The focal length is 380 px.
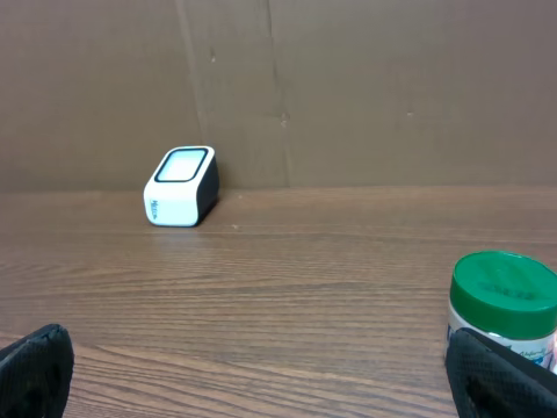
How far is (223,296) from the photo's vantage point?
16.08 inches

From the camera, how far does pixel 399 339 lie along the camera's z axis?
32.9 centimetres

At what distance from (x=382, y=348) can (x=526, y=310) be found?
0.123m

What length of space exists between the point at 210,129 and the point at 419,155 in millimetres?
347

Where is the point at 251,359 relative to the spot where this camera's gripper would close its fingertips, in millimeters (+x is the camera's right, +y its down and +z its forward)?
(-21, 97, 233)

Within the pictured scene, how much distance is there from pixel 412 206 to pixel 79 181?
666 millimetres

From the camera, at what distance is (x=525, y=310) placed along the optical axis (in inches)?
9.17

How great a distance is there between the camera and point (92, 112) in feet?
2.300

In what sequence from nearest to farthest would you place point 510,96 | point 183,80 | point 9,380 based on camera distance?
point 9,380, point 510,96, point 183,80

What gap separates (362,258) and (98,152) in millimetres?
573

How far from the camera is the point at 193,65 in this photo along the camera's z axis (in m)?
0.609

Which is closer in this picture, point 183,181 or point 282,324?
point 282,324

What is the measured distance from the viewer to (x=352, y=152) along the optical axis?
24.05 inches

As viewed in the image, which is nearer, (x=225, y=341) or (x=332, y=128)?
(x=225, y=341)

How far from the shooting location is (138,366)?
332mm

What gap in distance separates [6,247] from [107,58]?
0.354m

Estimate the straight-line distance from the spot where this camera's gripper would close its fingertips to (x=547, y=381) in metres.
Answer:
0.058

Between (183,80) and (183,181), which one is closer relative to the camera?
(183,181)

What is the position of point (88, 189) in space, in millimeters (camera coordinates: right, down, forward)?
(-408, -41, 796)

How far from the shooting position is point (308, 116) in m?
0.602

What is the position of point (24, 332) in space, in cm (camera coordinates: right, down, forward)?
(-27.0, 13.2, 39.1)

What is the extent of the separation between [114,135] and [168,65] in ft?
0.619

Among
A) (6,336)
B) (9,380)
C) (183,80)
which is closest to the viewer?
(9,380)

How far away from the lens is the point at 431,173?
0.597 metres

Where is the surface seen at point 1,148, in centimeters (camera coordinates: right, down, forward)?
(-61.0, -13.4, 80.5)

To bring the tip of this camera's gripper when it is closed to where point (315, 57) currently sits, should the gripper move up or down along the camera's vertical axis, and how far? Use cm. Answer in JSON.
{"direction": "up", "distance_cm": 26.0}

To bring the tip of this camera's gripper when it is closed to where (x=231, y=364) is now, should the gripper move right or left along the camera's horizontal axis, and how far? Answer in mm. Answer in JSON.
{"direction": "left", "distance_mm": 38}
